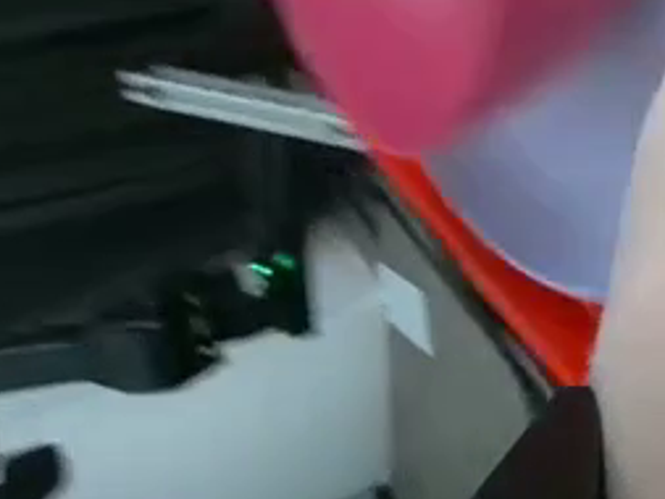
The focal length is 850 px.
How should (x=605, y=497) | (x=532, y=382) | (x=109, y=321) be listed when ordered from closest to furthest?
(x=605, y=497)
(x=532, y=382)
(x=109, y=321)

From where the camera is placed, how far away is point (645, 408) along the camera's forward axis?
0.263 ft

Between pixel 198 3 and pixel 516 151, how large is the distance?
1.170 ft

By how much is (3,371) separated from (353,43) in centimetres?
46.0

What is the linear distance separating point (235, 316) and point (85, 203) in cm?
218.8

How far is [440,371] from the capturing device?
118.43 inches

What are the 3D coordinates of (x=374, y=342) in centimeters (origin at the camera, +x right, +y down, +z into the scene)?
(17.8, 36.5, 338.0)

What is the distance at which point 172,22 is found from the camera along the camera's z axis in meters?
0.593

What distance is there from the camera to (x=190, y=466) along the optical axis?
3.315m

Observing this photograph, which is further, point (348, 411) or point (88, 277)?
point (348, 411)

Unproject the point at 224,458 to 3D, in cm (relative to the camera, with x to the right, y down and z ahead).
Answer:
(-38.4, 78.8, 335.6)

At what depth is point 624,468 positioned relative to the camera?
0.252ft

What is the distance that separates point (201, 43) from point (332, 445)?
309.1 centimetres

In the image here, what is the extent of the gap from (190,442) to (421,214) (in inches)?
117.94

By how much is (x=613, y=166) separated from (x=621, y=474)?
0.669 ft

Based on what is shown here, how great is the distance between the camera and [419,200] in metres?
0.405

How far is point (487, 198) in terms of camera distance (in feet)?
1.028

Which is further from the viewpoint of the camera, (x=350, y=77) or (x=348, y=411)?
(x=348, y=411)

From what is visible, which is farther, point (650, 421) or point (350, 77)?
point (350, 77)

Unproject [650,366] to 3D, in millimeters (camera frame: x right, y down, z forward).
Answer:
(32, 12, 82)

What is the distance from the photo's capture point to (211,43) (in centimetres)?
59.4

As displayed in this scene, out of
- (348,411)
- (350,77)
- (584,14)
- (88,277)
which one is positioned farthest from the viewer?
(348,411)

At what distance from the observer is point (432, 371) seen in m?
3.098
